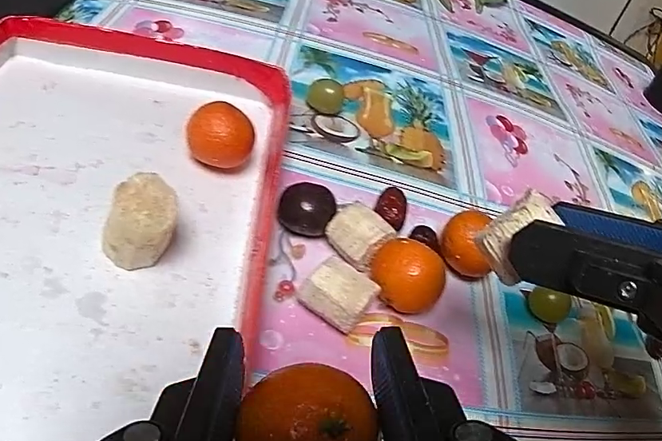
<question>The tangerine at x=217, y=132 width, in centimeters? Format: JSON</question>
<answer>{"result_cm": 3.6}</answer>
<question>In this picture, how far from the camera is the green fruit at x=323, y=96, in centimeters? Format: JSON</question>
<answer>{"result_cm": 32.2}</answer>
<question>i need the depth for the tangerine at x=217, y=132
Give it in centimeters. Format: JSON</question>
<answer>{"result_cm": 24.4}</answer>
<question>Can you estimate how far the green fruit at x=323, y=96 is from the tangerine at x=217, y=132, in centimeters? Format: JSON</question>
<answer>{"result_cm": 10.3}</answer>
